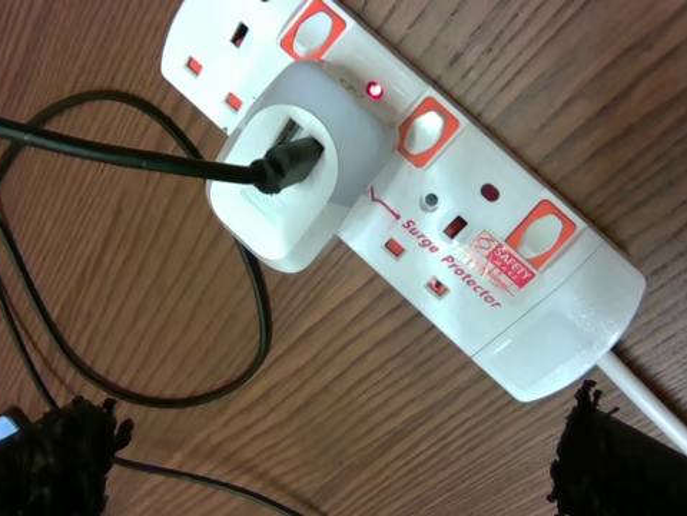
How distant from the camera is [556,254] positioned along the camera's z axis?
16.2cm

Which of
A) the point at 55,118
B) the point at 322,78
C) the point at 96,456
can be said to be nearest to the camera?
the point at 96,456

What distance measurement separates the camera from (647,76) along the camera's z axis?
0.16 metres

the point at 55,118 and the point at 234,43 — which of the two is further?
the point at 55,118

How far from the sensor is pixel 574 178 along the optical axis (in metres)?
0.17

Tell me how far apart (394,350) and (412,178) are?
0.302ft

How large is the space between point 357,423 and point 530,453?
3.36 inches

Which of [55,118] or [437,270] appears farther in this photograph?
[55,118]

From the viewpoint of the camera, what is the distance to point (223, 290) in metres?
0.25

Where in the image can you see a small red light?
(375, 91)

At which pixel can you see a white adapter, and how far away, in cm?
(282, 222), 15.4 cm

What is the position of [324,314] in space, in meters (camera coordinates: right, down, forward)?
(-0.010, 0.028, 0.231)

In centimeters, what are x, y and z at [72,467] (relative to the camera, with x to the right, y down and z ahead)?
(-4.7, 3.6, 8.0)

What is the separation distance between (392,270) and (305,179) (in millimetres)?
56

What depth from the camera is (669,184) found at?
0.537ft

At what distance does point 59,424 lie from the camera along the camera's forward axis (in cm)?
7.7

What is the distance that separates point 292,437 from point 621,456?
21.5cm

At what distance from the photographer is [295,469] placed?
273 mm

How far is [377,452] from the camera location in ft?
0.81

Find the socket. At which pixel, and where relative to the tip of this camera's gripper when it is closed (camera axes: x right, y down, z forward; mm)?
[461,215], offset (43, -50, 72)
